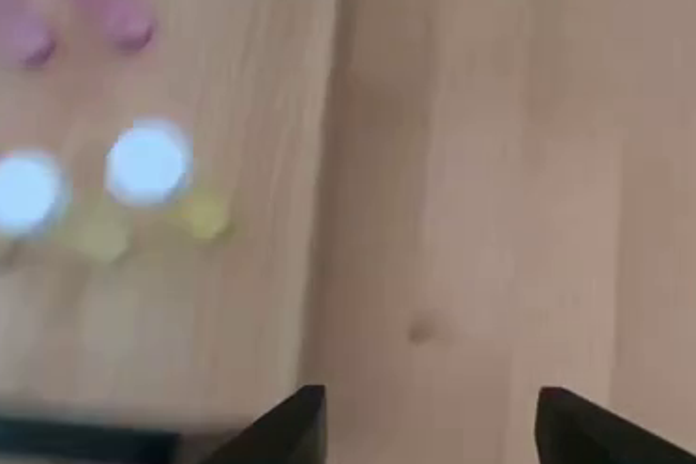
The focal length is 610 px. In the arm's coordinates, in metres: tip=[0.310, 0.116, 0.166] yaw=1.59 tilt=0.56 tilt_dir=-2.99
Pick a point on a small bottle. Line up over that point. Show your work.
Small bottle: pixel (151, 158)
Going straight down, the gripper lands at: (429, 427)
Offset right in the image ≈ -0.089 m
Offset up in the image ≈ 0.084 m
Image right, in the arm's axes = (cos(yaw), sin(yaw)) = (cos(1.59), sin(1.59)) = (-0.019, 1.000)
Image up, in the arm's axes = (-sin(yaw), cos(yaw)) = (-1.000, -0.019)
Move = offset right × image right + offset up × image up = -0.089 × (-0.019, 1.000) + 0.084 × (-1.000, -0.019) = (-0.082, -0.091) m
Goal = tip + move = (0.310, 0.116) + (-0.082, -0.091) = (0.228, 0.025) m
Distance to move = √((-0.082)² + (-0.091)²) = 0.122 m
Lined up to begin with (within 0.02 m)? 0.122 ≥ 0.02, so no
